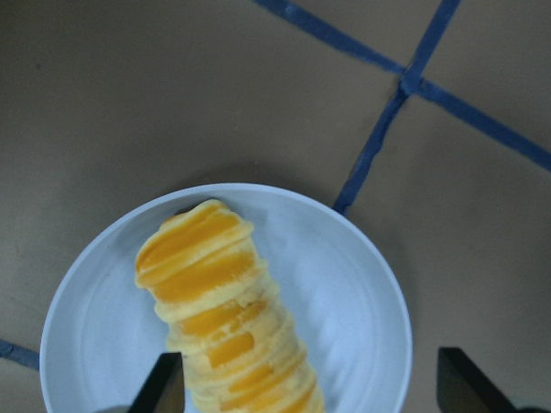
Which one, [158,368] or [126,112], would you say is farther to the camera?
[126,112]

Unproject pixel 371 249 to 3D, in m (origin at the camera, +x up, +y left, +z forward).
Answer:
(-0.023, -0.053, 0.227)

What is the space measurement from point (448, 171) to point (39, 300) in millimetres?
252

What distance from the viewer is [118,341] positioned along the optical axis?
240 millimetres

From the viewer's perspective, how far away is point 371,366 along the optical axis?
250mm

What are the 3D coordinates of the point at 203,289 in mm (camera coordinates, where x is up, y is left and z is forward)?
(-39, 34, 197)

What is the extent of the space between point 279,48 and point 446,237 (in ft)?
0.499

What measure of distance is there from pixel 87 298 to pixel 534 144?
279 mm

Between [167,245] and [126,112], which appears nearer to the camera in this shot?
[167,245]

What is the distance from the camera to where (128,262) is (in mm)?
231

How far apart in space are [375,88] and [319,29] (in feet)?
0.151

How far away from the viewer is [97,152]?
0.230 meters

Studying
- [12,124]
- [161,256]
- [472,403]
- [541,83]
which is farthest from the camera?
[541,83]

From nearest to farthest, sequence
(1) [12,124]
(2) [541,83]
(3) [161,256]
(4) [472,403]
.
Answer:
1. (4) [472,403]
2. (3) [161,256]
3. (1) [12,124]
4. (2) [541,83]

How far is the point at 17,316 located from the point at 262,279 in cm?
14.5

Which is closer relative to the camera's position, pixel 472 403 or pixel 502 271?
pixel 472 403

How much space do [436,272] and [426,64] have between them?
0.415ft

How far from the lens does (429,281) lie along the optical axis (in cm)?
26.2

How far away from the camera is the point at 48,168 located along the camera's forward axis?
9.01 inches

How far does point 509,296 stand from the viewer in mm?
270

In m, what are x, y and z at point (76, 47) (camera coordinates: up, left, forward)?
(0.085, 0.106, 0.222)

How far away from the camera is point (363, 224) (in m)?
0.253

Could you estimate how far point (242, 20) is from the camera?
22.9 centimetres
